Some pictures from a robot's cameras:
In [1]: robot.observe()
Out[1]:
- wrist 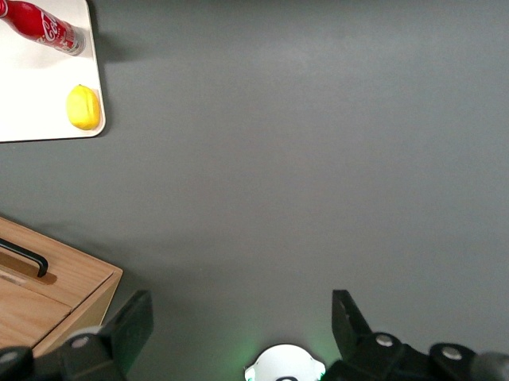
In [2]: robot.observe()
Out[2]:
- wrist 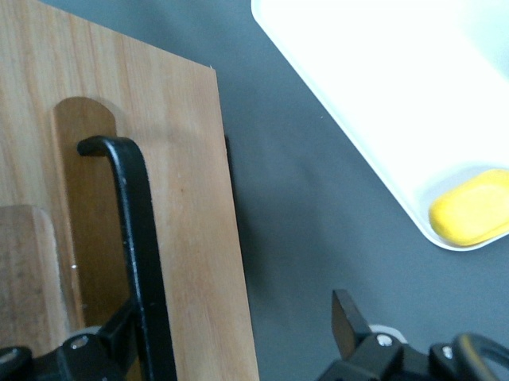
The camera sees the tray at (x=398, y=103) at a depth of 30.7 centimeters.
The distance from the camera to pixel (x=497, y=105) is 26.4 centimeters.
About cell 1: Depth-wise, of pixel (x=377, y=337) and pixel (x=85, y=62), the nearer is pixel (x=377, y=337).
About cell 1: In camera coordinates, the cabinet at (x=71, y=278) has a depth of 57.0 centimeters.
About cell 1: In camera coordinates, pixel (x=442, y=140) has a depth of 62.9 centimeters.
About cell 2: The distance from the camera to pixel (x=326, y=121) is 35.2 centimeters.
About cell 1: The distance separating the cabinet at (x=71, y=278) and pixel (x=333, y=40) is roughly 67.2 centimeters.
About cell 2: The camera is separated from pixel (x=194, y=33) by 44.9 centimeters.
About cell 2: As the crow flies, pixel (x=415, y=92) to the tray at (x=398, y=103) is 1.8 centimeters.
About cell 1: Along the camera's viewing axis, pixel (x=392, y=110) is 61.5 centimeters out.
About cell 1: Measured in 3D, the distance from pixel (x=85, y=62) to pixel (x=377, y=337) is 67.8 centimeters.
